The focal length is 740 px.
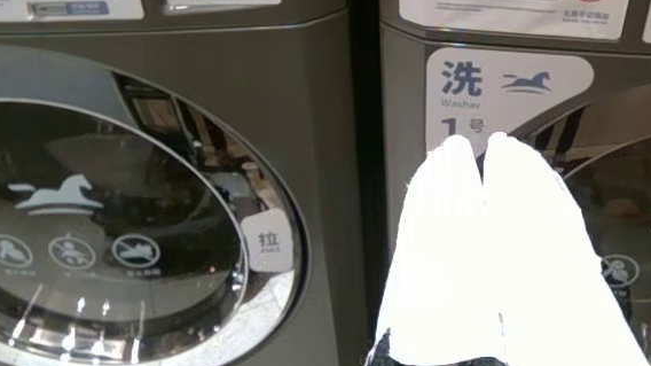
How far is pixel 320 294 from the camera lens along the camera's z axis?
38.22 inches

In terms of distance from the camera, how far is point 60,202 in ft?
2.918

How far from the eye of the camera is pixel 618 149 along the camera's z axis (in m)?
0.722

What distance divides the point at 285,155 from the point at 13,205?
1.074ft

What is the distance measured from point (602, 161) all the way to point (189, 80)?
418 mm

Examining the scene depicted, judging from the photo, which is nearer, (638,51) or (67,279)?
(638,51)

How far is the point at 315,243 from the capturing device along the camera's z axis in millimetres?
906

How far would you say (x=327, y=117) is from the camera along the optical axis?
78.3 cm

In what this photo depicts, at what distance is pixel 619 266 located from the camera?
2.769ft

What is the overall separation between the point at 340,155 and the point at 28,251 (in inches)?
16.02

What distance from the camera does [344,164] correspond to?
839 mm

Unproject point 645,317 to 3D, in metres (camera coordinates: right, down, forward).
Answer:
(0.402, 0.169, 0.895)

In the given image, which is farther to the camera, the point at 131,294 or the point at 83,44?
the point at 131,294

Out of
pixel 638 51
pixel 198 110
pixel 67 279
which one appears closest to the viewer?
pixel 638 51

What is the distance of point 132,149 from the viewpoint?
0.824 m

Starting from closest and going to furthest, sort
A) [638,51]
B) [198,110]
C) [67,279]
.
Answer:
1. [638,51]
2. [198,110]
3. [67,279]

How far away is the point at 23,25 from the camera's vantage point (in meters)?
0.708

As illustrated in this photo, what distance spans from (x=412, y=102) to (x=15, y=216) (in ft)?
1.603

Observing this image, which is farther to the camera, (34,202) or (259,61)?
(34,202)

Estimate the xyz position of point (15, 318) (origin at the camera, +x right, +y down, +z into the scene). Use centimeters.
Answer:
(-40.0, 17.7, 103.2)

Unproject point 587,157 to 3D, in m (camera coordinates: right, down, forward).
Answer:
(0.266, -0.026, 0.733)

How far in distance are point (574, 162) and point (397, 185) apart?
189 mm

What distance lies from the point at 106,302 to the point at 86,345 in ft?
0.314
